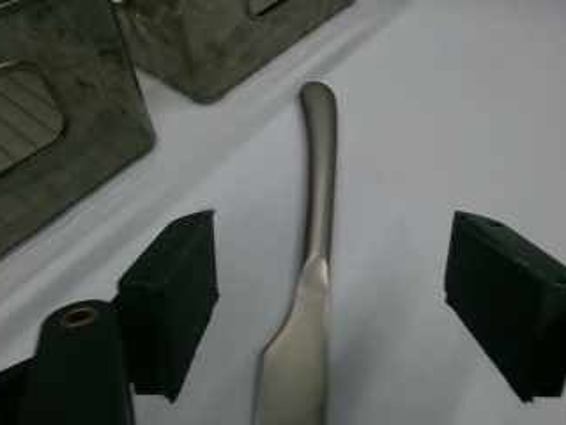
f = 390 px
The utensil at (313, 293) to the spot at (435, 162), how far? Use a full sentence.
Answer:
The straight-line distance between the utensil at (313, 293) and the spot at (435, 162) is 90 mm.
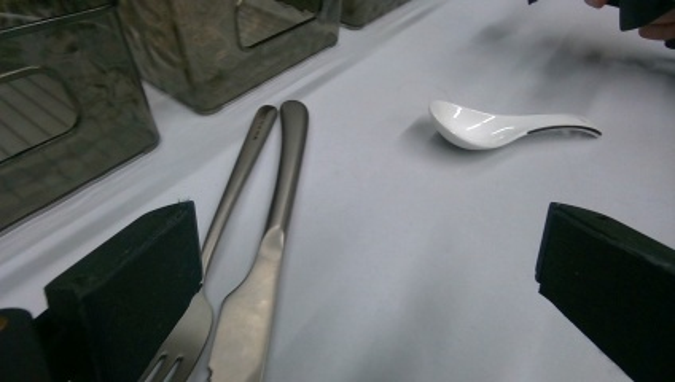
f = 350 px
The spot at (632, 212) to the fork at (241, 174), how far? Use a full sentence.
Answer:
The straight-line distance between the spot at (632, 212) and the fork at (241, 174) is 222 mm.
